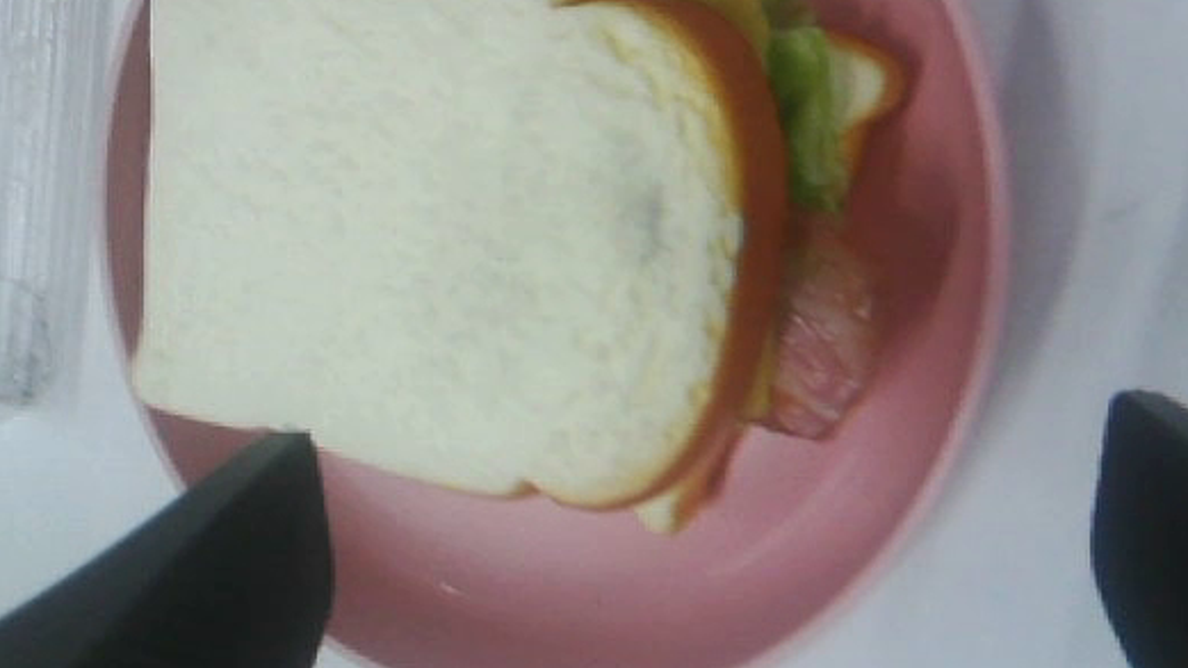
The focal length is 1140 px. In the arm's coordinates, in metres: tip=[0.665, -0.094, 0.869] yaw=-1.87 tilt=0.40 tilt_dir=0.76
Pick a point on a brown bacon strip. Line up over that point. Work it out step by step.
Brown bacon strip: pixel (815, 345)
Spot straight below the gripper: (853, 289)
Error right in the image ≈ -0.006 m
Error up in the image ≈ -0.010 m
Image right, in the arm's axes = (cos(yaw), sin(yaw)) = (cos(-1.87), sin(-1.87)) = (-0.295, -0.956)
Image up, in the arm's axes = (-sin(yaw), cos(yaw)) = (0.956, -0.295)
Move = error right · image right + error up · image up = -0.006 · (-0.295, -0.956) + (-0.010) · (0.956, -0.295) = (-0.008, 0.009) m
Target = tip + move = (0.665, -0.094) + (-0.008, 0.009) = (0.657, -0.085) m
Distance to move = √((-0.008)² + 0.009²) = 0.012 m
Lined up before moving (within 0.02 m)? 0.012 < 0.02, so yes
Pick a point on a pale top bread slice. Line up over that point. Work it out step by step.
Pale top bread slice: pixel (429, 217)
Spot straight below the gripper: (853, 289)
Error right in the image ≈ -0.075 m
Error up in the image ≈ 0.011 m
Image right, in the arm's axes = (cos(yaw), sin(yaw)) = (cos(-1.87), sin(-1.87)) = (-0.295, -0.956)
Image up, in the arm's axes = (-sin(yaw), cos(yaw)) = (0.956, -0.295)
Move = error right · image right + error up · image up = -0.075 · (-0.295, -0.956) + 0.011 · (0.956, -0.295) = (0.033, 0.068) m
Target = tip + move = (0.665, -0.094) + (0.033, 0.068) = (0.698, -0.026) m
Distance to move = √(0.033² + 0.068²) = 0.076 m
Lined up before moving (within 0.02 m)? 0.076 ≥ 0.02, so no
